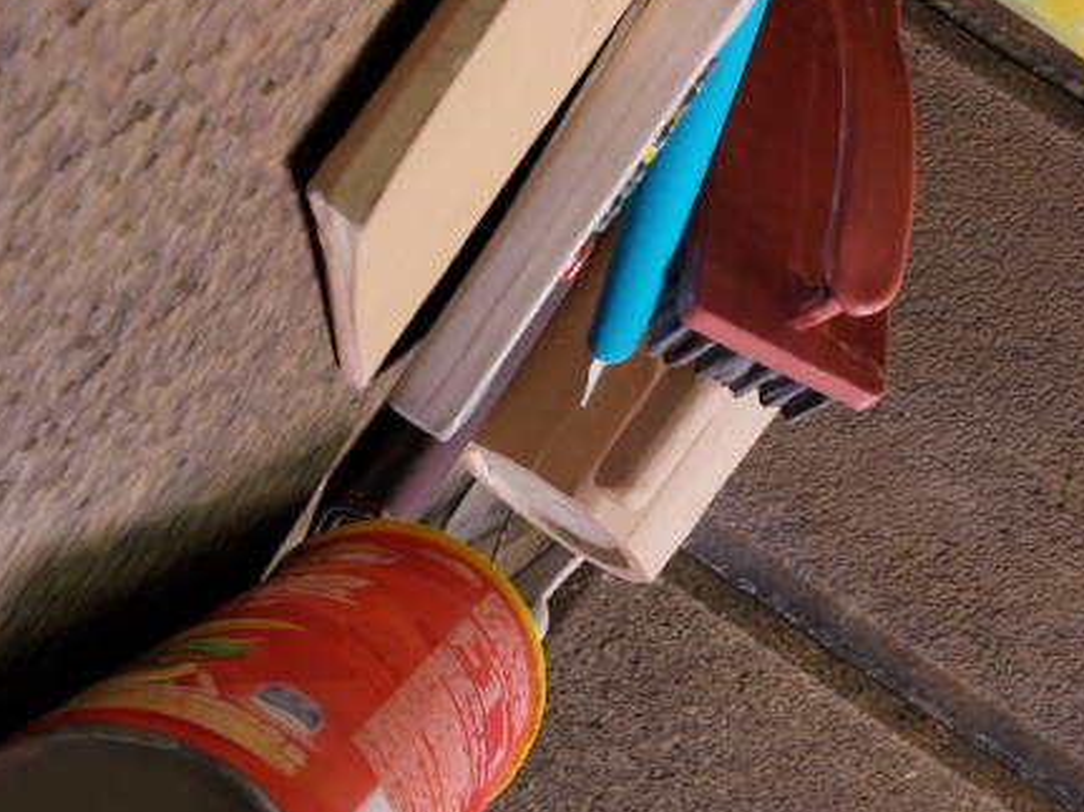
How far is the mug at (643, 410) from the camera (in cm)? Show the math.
Endpoints: (602, 244), (650, 581)
Real size ~ 10.6 cm
Size in pixels = sqrt((650 - 602)**2 + (581 - 244)**2) = 340 px
Focal length ~ 2310 px
Depth = focal length * real size / size in pixels = 2310 * 10.6 / 340 = 72.0 cm
